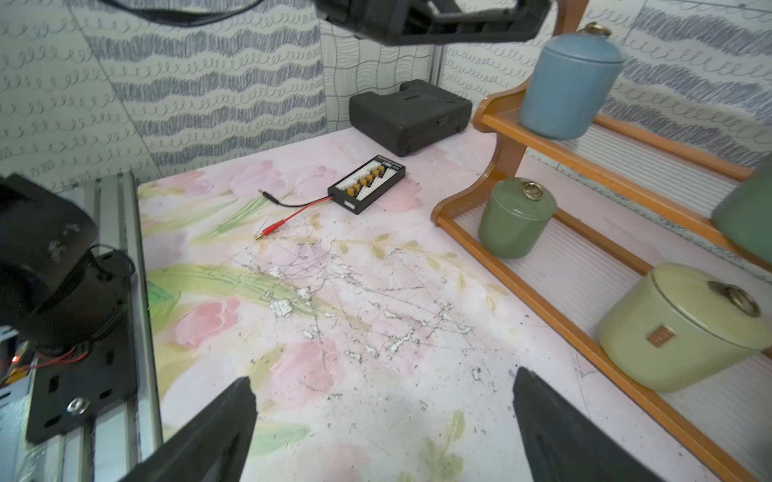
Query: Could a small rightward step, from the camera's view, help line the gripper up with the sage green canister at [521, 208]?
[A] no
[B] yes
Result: B
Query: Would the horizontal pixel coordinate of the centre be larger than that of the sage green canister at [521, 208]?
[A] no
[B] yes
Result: A
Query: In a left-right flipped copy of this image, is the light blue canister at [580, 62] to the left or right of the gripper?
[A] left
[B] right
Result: A
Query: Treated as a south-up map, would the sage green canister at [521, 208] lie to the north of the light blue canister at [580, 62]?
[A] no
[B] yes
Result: B
